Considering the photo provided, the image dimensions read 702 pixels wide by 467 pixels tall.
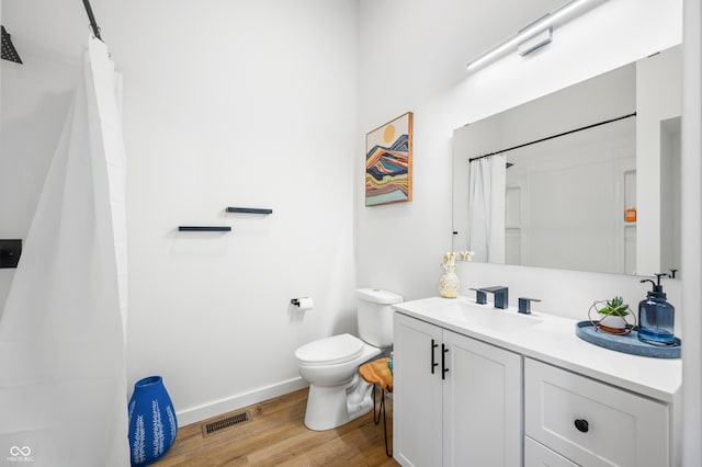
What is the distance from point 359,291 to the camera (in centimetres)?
209

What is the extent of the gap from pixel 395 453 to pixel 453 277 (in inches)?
37.3

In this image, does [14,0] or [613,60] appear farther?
[14,0]

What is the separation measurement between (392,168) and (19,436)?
2218 mm

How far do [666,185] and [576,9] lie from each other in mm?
789

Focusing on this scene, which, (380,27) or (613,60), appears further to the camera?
(380,27)

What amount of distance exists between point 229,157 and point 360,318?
1484mm

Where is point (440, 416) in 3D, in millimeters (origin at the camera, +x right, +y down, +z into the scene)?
(369, 754, 1148)

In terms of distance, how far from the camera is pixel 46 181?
3.92 feet

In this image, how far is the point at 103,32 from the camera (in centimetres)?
158

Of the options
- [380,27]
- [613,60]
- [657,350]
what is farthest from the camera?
[380,27]

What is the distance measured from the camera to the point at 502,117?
1404 mm

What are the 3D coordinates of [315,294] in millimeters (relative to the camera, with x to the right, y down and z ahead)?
(-291, 498, 2273)

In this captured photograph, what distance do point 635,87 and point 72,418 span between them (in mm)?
2481

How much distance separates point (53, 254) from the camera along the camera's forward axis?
117 centimetres

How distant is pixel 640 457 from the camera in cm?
65

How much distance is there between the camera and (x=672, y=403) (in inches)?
24.0

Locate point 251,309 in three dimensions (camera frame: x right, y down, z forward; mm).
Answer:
(-711, 546, 1993)

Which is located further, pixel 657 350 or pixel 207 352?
pixel 207 352

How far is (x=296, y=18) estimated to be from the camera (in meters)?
2.19

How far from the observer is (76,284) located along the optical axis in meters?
1.15

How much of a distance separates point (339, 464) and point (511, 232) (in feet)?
4.83

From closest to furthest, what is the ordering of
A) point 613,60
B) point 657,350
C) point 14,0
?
point 657,350, point 613,60, point 14,0
